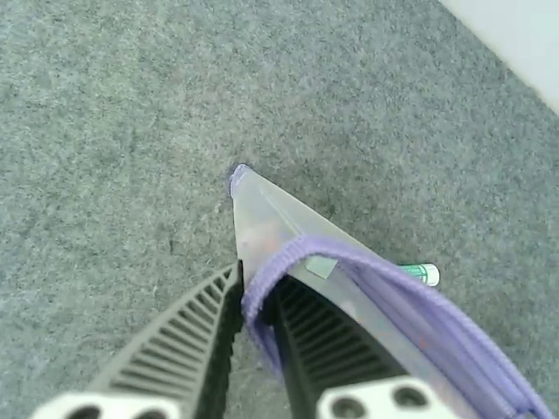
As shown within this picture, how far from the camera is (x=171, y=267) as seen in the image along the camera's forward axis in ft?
0.856

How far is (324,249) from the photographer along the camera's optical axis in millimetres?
120

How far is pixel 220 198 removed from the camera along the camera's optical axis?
0.263m

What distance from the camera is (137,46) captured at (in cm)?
23.9

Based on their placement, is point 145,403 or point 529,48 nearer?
point 145,403

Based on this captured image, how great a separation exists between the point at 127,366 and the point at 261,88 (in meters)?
0.207

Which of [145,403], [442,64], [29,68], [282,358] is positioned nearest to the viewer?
[145,403]

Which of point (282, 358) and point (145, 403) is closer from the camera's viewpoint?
point (145, 403)

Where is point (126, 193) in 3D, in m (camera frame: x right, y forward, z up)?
(-0.091, 0.247, 0.009)

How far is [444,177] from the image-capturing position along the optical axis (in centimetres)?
30.4

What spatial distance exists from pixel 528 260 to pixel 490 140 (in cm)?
11.1

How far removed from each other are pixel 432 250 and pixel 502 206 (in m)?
0.070

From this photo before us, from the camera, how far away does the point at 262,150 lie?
0.266m

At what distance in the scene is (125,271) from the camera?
25.3 cm

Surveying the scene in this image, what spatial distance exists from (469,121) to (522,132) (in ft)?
0.167

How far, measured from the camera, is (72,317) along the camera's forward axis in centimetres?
24.7

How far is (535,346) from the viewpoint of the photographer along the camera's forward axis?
356 millimetres

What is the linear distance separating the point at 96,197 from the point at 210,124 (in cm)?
8.3

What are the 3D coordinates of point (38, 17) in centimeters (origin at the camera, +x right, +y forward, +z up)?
(-13.2, 22.5, 10.7)

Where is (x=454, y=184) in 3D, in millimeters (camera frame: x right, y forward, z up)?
(140, 308, 17)

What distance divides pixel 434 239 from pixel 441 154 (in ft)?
0.217

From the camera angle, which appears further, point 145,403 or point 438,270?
point 438,270

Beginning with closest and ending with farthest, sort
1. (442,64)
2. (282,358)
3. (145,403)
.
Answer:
1. (145,403)
2. (282,358)
3. (442,64)
